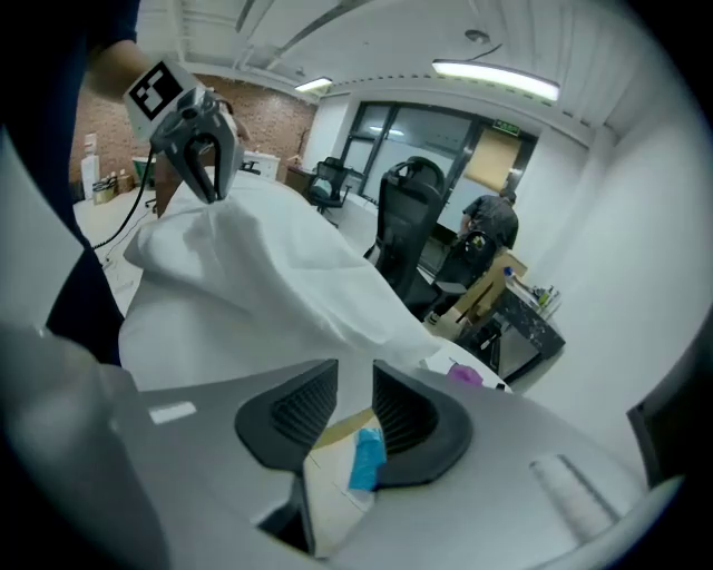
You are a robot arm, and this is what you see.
Pixel 410,228 closer than pixel 378,167?
Options: No | Yes
Answer:
Yes
In three-dimensional space, how far apart are pixel 410,228 and pixel 255,137?
Options: 4.61 metres | 16.66 metres | 8.77 metres
Answer:
4.61 metres
pixel 255,137 vs pixel 475,166, which is further away
Options: pixel 255,137 | pixel 475,166
Answer:
pixel 255,137
Straight-line distance, pixel 475,166 to pixel 378,167?
Options: 2.86 metres | 1.12 metres | 4.57 metres | 1.79 metres
Answer:
1.79 metres
what is distance between pixel 401,273 and pixel 372,204
Options: 4.84 metres | 2.64 metres | 16.24 metres | 8.86 metres
Answer:
2.64 metres
Say the depth of pixel 372,204.
Options: 3.04 metres | 4.86 metres
Answer:
3.04 metres
